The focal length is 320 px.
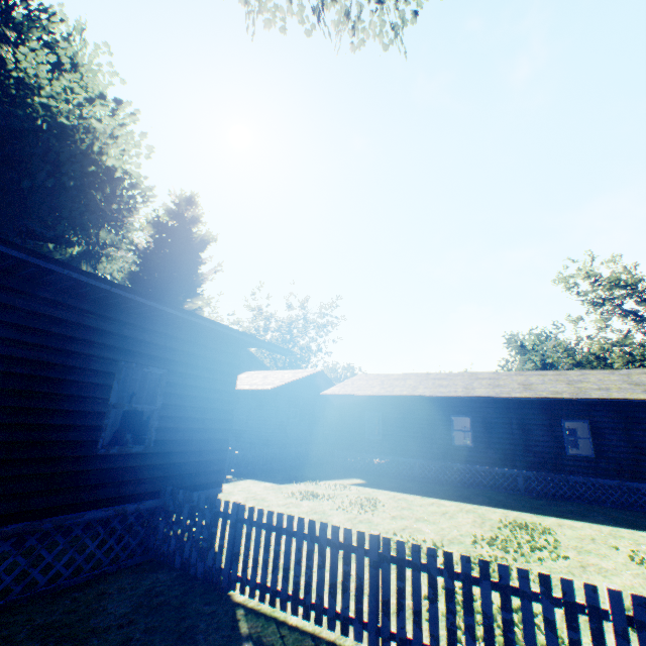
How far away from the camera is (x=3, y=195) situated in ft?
54.1

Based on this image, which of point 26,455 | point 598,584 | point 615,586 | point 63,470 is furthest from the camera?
point 598,584

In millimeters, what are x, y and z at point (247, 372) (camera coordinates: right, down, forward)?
(-6562, 4360, 28188)

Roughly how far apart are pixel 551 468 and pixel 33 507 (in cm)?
1876

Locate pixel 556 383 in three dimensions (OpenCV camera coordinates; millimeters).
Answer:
(12536, 3222, 17328)

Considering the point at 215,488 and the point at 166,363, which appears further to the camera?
the point at 215,488

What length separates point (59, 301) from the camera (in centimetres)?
523

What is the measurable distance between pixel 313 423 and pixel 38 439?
2123cm

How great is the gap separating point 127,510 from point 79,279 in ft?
13.6

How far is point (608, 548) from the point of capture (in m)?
8.51

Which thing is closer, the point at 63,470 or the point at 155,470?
the point at 63,470

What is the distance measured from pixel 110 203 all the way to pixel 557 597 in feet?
73.8

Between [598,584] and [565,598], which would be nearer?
[565,598]

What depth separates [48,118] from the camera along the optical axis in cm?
1475

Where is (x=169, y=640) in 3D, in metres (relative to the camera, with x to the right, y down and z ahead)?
(-1.91, 3.94, 4.00)

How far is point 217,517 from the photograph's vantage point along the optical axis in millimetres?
5641

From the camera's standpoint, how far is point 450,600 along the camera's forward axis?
12.4ft

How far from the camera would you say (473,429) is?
17188mm

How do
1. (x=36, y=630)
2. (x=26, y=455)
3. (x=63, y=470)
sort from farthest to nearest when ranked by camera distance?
(x=63, y=470) > (x=26, y=455) > (x=36, y=630)

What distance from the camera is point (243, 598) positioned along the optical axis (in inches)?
199

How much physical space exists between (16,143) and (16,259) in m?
18.0

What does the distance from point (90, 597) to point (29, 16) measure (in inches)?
1146

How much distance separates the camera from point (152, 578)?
17.9ft
